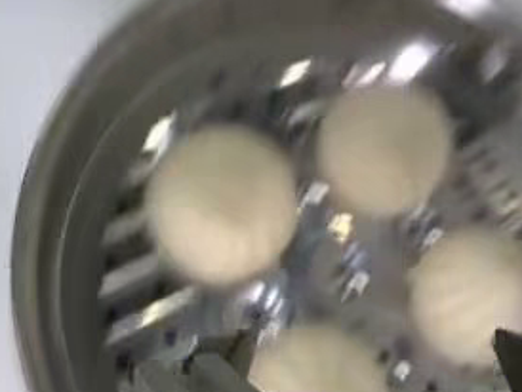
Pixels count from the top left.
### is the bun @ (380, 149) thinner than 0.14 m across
Yes

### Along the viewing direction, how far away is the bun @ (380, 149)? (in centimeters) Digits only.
33.2

